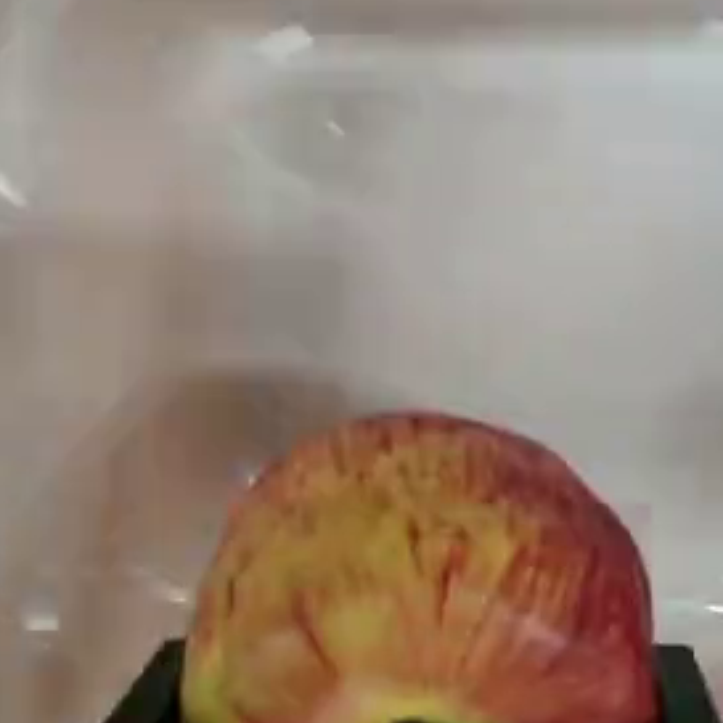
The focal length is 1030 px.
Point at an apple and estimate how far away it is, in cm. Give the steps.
Pixel: (419, 697)
Endpoints: (184, 689), (655, 689)
Span in pixels = 655 − 184 = 471 px
Actual span ≈ 5.8 cm
Distance = focal length × actual span / span in pixels = 1030 × 5.8 / 471 = 12.7 cm
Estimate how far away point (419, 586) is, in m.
0.121
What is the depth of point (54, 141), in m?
0.237
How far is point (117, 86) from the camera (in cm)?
26.5
